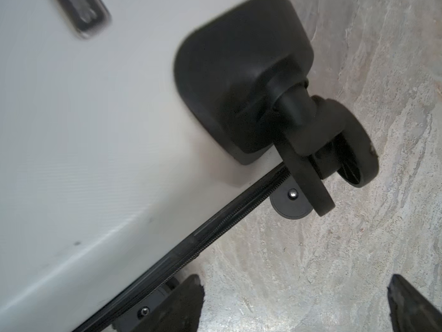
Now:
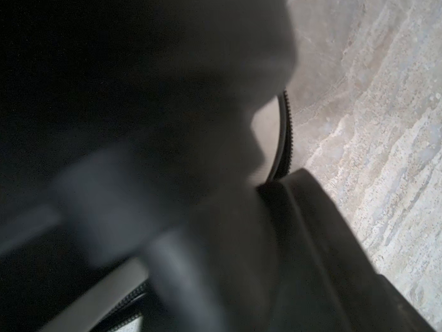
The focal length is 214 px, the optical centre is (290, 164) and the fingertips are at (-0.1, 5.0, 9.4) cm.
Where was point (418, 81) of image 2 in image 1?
[397, 82]
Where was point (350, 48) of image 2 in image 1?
[343, 71]
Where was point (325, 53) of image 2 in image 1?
[327, 77]
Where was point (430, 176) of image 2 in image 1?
[424, 147]
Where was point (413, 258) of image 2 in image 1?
[428, 216]
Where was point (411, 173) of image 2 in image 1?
[408, 147]
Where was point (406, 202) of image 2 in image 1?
[410, 170]
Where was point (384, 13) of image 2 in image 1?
[362, 45]
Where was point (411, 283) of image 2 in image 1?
[432, 238]
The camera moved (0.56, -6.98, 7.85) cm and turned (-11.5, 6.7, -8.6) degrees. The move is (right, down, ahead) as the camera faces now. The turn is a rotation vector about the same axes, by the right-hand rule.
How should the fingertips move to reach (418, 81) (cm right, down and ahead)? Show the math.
Match in image 1: (397, 82)
Lens distortion: small, but non-square pixels can throw off triangulation
Estimated depth ~ 22.4 cm
Right of the camera ~ 13.5 cm
Down from the camera ~ -8.2 cm
Offset = (right, down, depth) - fingertips = (13.5, -8.2, 22.4) - (-0.1, 5.0, 9.4) = (13.6, -13.2, 13.0) cm
Is that point where the fingertips would close? no
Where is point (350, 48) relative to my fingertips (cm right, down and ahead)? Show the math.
Match in image 1: (343, 71)
Lens distortion: small, but non-square pixels can throw off triangulation
Estimated depth ~ 21.3 cm
Right of the camera ~ 6.1 cm
Down from the camera ~ -10.8 cm
Offset = (right, down, depth) - fingertips = (6.1, -10.8, 21.3) - (-0.1, 5.0, 9.4) = (6.2, -15.8, 11.9) cm
Is that point where the fingertips would close? no
